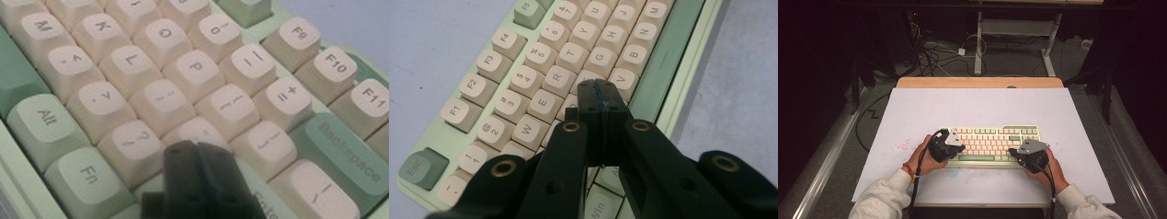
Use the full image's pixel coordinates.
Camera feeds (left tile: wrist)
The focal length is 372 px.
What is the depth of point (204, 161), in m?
0.09
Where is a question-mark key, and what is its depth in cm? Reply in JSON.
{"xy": [133, 144], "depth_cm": 11.3}
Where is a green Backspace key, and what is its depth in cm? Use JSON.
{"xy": [341, 158], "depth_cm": 12.2}
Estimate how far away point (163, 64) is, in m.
0.14
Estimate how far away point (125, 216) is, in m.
0.10
